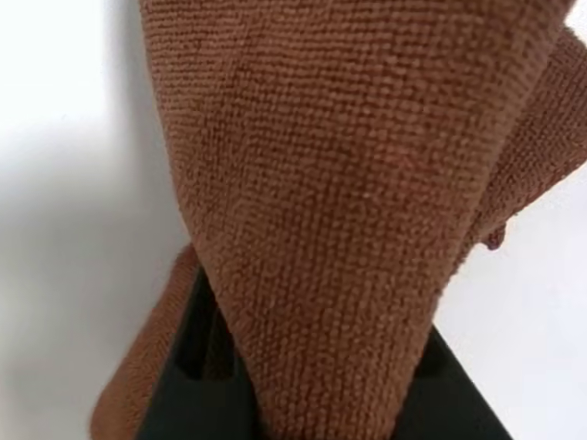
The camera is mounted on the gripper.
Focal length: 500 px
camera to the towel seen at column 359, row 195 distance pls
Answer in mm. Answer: Around 66mm.
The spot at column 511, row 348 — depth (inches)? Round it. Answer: About 6in.
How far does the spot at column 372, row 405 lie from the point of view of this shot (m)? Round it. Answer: 0.07m.
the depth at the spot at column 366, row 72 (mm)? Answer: It's roughly 66mm from the lens.
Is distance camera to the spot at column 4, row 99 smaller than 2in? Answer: nope
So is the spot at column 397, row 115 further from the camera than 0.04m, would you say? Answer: yep
